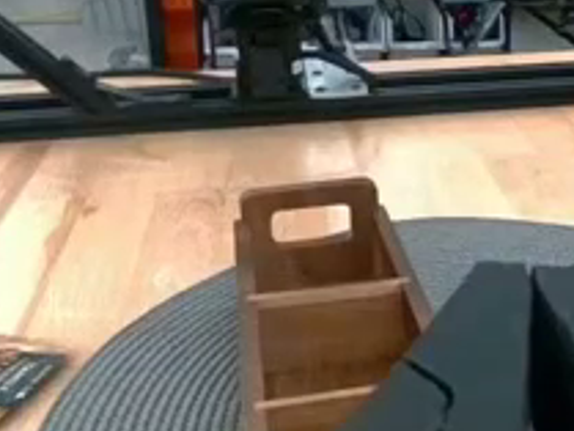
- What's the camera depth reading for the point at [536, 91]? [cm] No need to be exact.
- 75 cm, roughly.
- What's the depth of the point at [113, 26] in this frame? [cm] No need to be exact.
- 257 cm.
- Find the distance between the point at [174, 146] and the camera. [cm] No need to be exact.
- About 71 cm from the camera.
